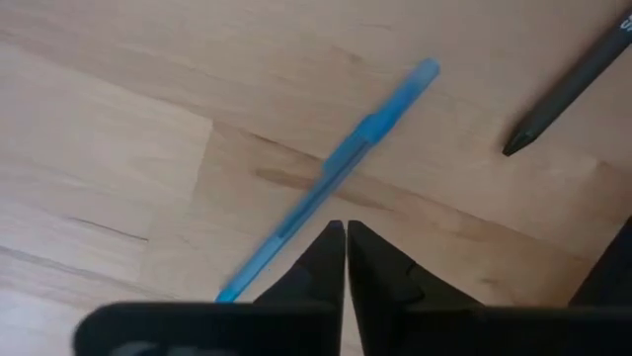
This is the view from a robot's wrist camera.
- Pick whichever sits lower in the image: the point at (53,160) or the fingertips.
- The fingertips
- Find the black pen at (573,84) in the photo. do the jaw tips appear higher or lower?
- Lower
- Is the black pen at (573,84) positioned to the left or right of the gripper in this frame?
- Right
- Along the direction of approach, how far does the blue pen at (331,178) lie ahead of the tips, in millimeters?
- 42 millimeters
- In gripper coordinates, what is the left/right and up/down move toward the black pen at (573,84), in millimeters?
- 95 millimeters to the right, then 45 millimeters up
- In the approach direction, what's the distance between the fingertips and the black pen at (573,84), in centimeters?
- 4.0 centimeters
